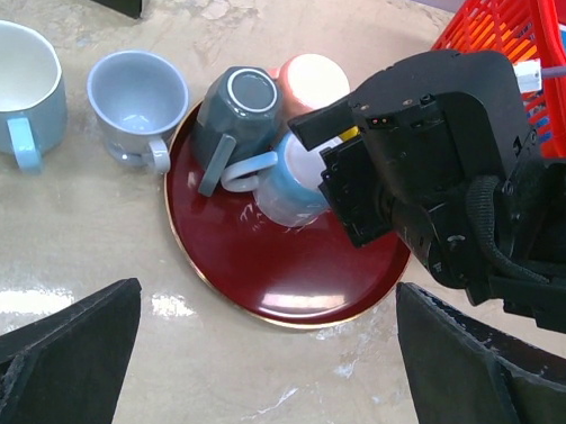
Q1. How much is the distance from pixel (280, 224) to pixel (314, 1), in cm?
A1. It's about 35.0 cm.

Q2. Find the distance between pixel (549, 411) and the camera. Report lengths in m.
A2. It's roughly 0.061 m from the lens.

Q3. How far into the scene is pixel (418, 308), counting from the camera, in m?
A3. About 0.121 m from the camera.

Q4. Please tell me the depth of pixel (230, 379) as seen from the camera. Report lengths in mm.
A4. 427 mm.

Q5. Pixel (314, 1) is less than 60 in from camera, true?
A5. Yep

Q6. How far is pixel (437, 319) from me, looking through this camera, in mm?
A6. 107 mm.

